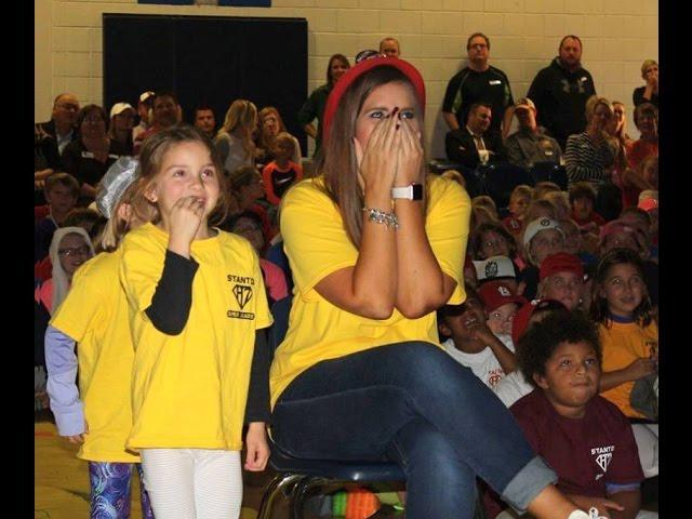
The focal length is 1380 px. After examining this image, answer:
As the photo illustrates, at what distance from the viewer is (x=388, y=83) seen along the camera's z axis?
10.5ft

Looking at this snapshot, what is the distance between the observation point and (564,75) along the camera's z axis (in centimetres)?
1270

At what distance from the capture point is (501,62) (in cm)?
1319

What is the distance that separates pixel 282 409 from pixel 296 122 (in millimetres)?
9676

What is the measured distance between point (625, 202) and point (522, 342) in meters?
5.91

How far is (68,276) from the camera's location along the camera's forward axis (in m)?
6.91

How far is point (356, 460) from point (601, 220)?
22.0ft

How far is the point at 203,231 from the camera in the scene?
3.12 metres

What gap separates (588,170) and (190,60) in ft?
12.6

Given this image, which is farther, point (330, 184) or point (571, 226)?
point (571, 226)

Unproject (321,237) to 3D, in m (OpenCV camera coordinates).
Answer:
(-0.06, -0.05, 3.20)

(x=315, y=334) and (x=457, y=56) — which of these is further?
(x=457, y=56)

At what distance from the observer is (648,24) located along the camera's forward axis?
44.6 ft

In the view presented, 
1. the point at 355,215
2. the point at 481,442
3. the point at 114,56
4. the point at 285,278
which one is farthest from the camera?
the point at 114,56

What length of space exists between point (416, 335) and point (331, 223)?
0.33 meters

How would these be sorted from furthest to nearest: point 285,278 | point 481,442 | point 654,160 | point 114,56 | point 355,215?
1. point 114,56
2. point 654,160
3. point 285,278
4. point 355,215
5. point 481,442

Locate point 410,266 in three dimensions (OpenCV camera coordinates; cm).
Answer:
(14, 2, 310)

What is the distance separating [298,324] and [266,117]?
27.2 feet

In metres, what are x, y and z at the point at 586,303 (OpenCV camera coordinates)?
(1.04, 0.19, 5.93)

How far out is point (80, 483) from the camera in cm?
530

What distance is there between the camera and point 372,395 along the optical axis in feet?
9.48

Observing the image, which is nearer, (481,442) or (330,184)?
(481,442)

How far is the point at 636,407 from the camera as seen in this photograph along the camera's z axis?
5.19m
